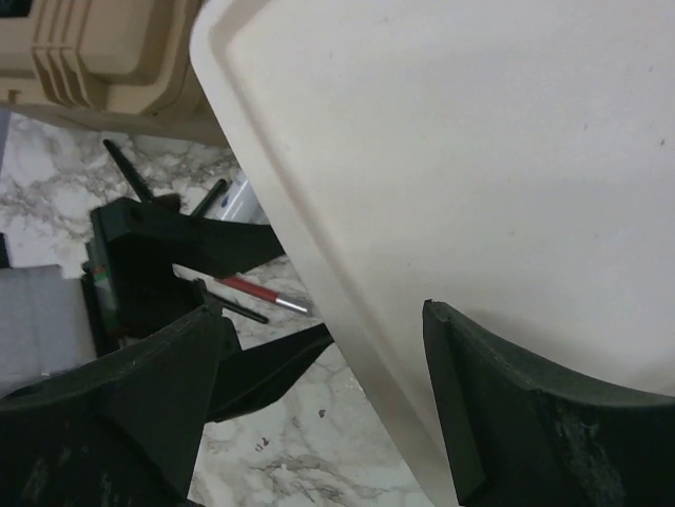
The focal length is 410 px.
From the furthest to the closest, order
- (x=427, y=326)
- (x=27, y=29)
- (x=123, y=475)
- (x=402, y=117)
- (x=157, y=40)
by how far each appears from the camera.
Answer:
1. (x=27, y=29)
2. (x=157, y=40)
3. (x=402, y=117)
4. (x=427, y=326)
5. (x=123, y=475)

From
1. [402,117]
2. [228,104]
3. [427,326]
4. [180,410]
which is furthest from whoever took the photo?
[228,104]

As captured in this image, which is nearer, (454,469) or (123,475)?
(123,475)

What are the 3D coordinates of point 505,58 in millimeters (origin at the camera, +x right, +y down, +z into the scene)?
(65, -78, 162)

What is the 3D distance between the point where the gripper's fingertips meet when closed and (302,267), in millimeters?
37

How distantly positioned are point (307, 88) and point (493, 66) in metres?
0.084

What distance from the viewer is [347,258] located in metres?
0.180

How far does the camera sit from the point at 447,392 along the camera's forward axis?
0.381 feet

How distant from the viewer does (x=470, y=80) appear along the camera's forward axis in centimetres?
16.7

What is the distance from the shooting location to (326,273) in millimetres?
176

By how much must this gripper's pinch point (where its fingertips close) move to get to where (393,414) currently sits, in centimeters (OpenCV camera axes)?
(2.7, 4.2, 1.1)

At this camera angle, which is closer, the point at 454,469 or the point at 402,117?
the point at 454,469

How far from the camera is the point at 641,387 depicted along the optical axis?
0.137 metres

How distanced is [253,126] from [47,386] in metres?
0.150

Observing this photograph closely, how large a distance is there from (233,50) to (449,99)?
4.68 inches

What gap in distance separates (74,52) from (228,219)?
20.1 cm

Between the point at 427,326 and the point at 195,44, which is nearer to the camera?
the point at 427,326

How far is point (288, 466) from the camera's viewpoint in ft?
1.463

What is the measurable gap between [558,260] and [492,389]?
0.284 ft

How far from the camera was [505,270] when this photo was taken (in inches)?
6.14

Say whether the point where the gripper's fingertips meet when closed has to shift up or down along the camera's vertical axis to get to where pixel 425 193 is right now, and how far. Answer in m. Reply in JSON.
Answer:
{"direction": "up", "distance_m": 0.045}

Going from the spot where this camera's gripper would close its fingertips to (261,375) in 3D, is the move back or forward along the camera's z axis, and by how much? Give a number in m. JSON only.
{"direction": "forward", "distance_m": 0.044}

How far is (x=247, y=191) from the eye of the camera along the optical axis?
0.452 metres

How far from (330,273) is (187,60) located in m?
0.248

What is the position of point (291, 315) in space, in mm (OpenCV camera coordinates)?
(-55, 65, 462)

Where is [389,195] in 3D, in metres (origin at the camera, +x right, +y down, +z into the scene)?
(0.021, -0.026, 0.177)

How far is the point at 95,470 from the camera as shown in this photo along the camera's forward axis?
7.1 cm
